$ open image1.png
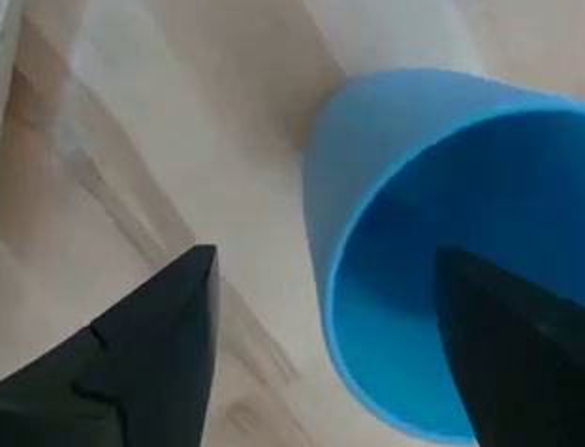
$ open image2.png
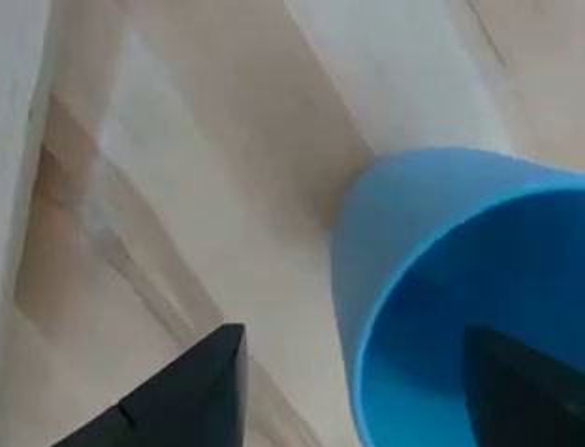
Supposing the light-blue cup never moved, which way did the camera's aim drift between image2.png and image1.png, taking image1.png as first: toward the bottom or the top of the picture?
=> The top
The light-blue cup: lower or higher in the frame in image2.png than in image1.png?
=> Lower
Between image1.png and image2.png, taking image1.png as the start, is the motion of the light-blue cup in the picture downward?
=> Yes
